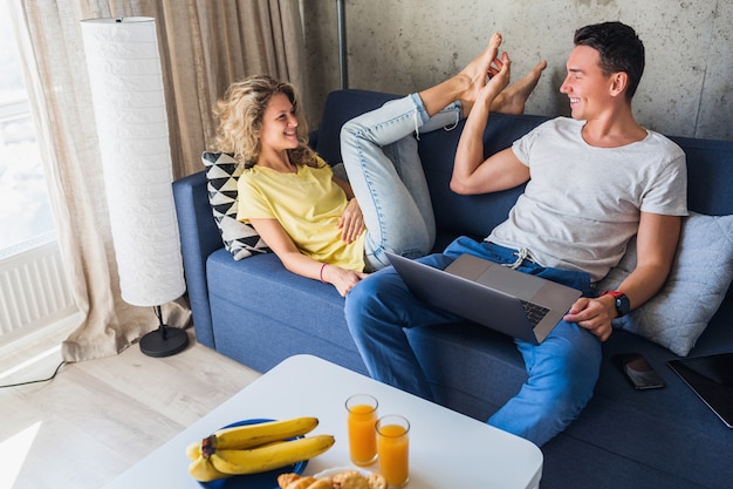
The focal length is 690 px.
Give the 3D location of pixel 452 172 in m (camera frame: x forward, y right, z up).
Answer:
(2.41, 0.30, 0.25)

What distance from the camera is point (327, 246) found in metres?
2.30

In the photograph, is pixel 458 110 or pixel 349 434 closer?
pixel 349 434

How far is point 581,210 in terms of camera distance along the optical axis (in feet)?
6.52

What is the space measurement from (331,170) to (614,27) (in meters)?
1.06

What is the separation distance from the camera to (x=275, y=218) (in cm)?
224

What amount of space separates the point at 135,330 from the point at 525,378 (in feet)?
5.33

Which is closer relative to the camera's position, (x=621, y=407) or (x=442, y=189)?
(x=621, y=407)

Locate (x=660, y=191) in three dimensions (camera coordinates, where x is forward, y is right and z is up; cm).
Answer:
(189, 81, 14)

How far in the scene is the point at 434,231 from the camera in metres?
2.38

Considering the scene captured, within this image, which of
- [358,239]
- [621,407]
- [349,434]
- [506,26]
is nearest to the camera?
[349,434]

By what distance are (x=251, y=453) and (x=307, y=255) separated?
1.07 m

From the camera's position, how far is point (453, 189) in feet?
7.74

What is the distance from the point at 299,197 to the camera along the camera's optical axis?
2.29 meters

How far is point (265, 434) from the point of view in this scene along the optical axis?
135cm

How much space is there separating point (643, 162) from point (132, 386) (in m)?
1.81

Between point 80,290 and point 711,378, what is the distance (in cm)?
212

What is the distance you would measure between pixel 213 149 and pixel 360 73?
1034mm

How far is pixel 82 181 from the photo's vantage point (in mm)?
2477

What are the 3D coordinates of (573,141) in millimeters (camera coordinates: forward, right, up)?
(2051, 615, 307)

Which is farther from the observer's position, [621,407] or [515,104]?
[515,104]

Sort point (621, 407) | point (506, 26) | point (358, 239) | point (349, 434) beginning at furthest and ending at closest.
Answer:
point (506, 26)
point (358, 239)
point (621, 407)
point (349, 434)

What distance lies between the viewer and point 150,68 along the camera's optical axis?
7.13 feet
